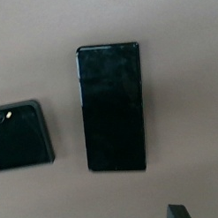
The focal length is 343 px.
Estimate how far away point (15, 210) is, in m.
0.465
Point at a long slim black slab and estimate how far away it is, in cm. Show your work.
Pixel: (110, 109)
Endpoints: (82, 110), (142, 106)
Size in pixels = √((142 - 82)² + (110 - 106)²) = 60 px
Real size ≈ 6.9 cm
Distance from the camera = focal length × real size / size in pixels = 343 × 6.9 / 60 = 39.4 cm
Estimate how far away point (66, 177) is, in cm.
44.4
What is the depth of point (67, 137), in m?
0.430
